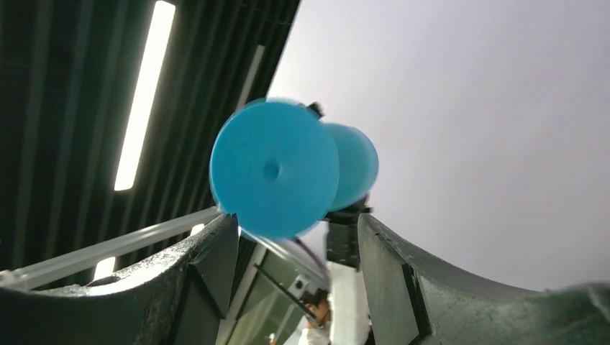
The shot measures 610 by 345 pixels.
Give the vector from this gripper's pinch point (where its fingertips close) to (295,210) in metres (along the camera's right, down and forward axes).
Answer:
(-0.001, 0.000, 0.022)

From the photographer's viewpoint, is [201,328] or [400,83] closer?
[201,328]

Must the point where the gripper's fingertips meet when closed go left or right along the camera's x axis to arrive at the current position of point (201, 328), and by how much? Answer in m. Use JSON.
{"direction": "left", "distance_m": 0.027}

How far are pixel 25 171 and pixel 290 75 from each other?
4.937ft

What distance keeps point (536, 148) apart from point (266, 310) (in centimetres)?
436.7

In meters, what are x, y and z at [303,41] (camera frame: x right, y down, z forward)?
(-0.006, -0.357, 0.831)

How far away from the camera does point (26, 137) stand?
1.453 meters

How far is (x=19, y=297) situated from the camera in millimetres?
38

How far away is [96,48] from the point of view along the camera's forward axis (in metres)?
1.508

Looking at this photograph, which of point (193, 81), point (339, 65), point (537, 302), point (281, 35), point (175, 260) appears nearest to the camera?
point (537, 302)

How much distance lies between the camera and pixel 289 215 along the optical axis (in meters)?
0.172

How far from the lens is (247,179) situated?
0.568ft

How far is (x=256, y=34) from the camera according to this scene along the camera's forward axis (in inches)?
91.74

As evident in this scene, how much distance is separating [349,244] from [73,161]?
1.795 metres

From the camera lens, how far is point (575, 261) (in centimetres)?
62.8

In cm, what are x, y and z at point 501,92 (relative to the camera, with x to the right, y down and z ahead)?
(41.0, -17.1, 64.3)

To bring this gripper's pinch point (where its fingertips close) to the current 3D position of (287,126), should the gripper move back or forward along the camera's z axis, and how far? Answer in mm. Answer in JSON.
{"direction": "forward", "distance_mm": 19}

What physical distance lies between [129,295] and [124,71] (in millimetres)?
1945

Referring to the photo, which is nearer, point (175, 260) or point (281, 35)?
point (175, 260)

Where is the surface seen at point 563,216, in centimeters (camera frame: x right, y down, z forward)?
(52.7, 8.6, 62.6)

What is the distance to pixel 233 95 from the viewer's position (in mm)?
2416

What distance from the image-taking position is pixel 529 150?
0.637 meters

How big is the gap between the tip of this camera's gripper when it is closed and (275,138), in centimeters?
4.6

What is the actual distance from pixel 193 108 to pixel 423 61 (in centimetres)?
181.2

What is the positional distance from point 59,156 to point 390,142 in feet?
5.591

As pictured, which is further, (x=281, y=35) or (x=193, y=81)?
(x=281, y=35)

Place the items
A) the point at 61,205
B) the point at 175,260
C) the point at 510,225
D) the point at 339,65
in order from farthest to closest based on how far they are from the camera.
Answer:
the point at 61,205
the point at 339,65
the point at 510,225
the point at 175,260
